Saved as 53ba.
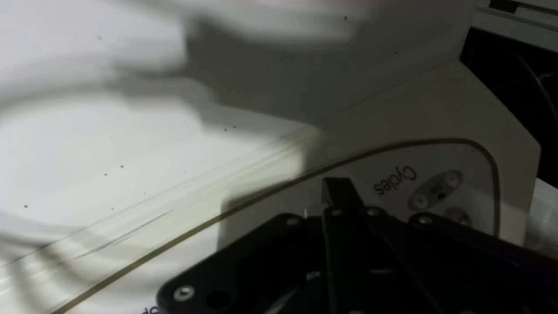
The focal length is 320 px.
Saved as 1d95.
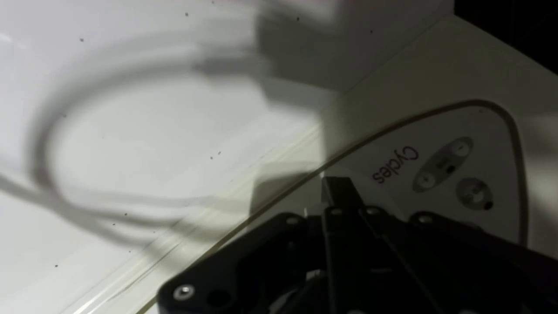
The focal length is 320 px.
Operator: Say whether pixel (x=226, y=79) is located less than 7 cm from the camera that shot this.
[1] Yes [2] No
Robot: 2
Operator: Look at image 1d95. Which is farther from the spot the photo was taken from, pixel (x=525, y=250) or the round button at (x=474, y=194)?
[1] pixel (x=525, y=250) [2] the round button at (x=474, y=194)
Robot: 2
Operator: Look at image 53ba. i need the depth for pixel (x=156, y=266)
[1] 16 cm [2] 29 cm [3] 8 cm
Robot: 1
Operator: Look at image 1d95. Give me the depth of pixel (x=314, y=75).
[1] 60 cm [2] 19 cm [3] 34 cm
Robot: 2
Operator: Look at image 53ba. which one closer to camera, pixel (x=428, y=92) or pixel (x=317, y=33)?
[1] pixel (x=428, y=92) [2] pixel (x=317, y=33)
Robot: 2
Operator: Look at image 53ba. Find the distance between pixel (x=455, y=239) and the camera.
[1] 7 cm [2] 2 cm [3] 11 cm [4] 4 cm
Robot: 3
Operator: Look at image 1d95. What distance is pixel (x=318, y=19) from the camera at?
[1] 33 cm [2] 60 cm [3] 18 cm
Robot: 3
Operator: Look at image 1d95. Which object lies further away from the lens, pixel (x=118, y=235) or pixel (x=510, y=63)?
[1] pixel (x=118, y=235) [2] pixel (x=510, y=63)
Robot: 2
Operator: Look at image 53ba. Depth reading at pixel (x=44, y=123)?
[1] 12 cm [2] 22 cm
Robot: 1
